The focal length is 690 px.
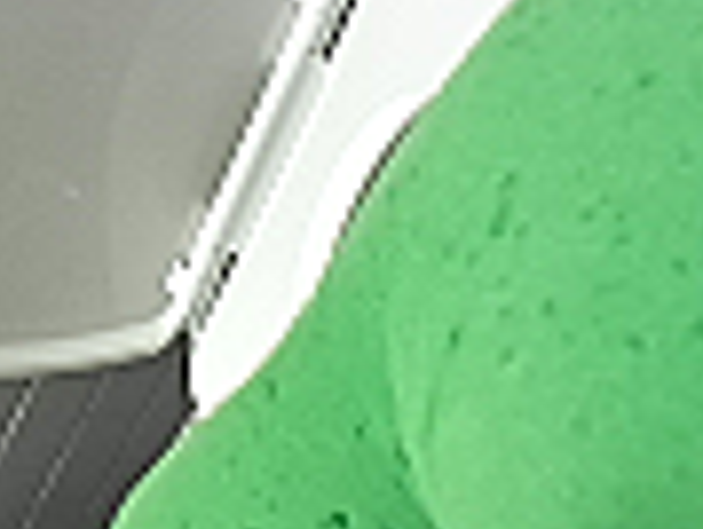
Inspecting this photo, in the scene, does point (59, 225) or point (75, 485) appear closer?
point (59, 225)

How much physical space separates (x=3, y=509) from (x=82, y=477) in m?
0.089

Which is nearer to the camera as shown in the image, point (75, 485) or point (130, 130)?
point (130, 130)

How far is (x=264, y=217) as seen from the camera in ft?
1.417

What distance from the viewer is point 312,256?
1.338 ft

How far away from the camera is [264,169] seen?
42.4 centimetres

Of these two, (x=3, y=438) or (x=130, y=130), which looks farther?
(x=3, y=438)

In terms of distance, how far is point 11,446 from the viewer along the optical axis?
78.3cm

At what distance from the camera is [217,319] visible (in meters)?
0.446

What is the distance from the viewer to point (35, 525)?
85.5cm

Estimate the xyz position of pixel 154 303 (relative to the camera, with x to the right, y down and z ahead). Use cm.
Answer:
(-12.4, 2.5, 44.3)

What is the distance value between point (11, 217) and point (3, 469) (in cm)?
52.1

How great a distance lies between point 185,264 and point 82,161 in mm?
88

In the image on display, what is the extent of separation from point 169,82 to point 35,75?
0.071 m

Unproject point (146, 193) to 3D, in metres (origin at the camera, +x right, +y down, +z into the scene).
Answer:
(-0.123, -0.043, 0.425)

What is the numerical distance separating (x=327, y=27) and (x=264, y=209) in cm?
11.5

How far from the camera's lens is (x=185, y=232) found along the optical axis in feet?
1.454

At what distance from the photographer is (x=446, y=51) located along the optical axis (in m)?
0.370

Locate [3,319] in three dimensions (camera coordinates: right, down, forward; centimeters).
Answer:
(-19.1, 3.1, 39.1)

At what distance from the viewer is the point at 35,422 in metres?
0.785
